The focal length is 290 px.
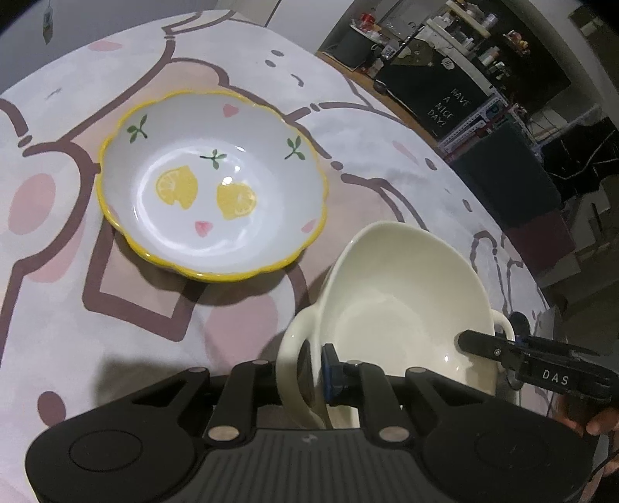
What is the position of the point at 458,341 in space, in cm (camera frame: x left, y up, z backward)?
(-12.6, -4.9, -21.7)

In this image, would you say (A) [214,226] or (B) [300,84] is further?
(B) [300,84]

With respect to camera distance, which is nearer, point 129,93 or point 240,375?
point 240,375

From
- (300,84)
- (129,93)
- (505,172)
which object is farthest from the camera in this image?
(505,172)

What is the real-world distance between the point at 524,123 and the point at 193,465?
229.8 centimetres

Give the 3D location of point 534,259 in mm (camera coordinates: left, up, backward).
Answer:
(-1663, 172, -1658)

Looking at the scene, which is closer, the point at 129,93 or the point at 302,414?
the point at 302,414

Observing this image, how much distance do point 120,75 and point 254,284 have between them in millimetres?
257

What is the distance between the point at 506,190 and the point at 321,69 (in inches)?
36.64

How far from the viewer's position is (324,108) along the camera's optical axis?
30.7 centimetres

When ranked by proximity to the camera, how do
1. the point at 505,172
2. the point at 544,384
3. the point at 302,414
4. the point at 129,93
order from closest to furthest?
the point at 302,414
the point at 544,384
the point at 129,93
the point at 505,172

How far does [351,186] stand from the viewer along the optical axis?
274 millimetres

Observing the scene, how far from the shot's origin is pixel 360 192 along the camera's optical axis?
27.7 centimetres

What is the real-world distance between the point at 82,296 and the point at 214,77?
25.5 centimetres

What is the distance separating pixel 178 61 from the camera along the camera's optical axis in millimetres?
226

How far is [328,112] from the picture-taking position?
0.31 meters

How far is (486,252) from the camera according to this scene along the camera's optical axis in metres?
0.38

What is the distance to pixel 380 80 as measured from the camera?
1571 mm

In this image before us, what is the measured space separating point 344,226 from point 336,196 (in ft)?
0.11

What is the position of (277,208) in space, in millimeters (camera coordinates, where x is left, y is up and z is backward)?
(23, 53, -203)

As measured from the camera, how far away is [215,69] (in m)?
0.25

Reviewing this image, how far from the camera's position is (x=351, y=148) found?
0.30 meters

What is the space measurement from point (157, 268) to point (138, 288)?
0.058ft
